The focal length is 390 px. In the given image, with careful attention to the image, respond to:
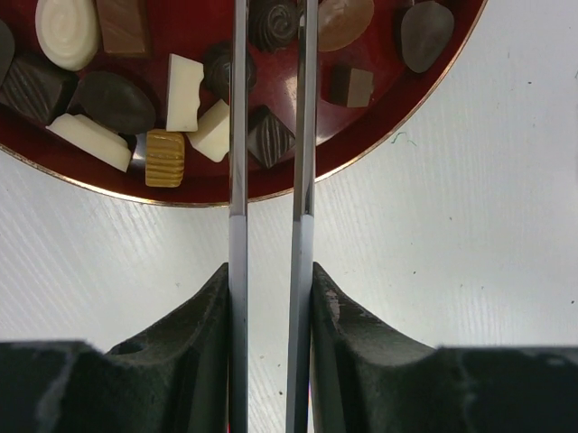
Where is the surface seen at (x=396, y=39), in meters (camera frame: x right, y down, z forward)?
(0.058, -0.096, 0.212)

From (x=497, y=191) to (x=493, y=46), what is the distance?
99mm

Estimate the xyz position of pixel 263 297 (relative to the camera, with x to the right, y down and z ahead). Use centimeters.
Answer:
(-1.8, 5.5, 26.7)

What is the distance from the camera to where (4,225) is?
0.687 feet

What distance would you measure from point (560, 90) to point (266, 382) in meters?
0.29

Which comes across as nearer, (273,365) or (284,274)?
(284,274)

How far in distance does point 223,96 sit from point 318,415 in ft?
0.52

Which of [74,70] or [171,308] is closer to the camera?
[74,70]

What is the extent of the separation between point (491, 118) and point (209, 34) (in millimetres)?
187

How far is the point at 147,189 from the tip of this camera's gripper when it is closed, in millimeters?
90

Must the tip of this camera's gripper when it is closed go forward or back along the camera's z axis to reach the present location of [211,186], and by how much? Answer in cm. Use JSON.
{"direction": "forward", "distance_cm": 6.5}

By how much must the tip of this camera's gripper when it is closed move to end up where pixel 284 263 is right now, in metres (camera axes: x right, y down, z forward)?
(0.003, 0.013, 0.113)

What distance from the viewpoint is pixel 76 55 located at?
0.18 m

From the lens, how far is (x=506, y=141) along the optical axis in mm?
270

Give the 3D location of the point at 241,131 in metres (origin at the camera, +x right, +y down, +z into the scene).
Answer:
(-0.014, -0.025, 0.116)

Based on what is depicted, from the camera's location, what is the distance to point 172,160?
0.19 m

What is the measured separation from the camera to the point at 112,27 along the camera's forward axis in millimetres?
173

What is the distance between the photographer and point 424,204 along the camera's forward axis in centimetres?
27.2

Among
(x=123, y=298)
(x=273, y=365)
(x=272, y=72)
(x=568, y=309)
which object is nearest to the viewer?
(x=272, y=72)

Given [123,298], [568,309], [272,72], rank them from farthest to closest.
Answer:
[568,309], [123,298], [272,72]

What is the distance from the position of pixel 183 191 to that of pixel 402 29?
0.466ft

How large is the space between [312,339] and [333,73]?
15.7cm

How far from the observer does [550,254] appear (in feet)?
1.05

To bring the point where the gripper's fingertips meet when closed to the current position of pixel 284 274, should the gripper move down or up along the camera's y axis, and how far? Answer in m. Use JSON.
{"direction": "down", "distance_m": 0.020}

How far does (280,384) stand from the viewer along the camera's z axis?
300 millimetres

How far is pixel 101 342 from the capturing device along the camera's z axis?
25.0 centimetres
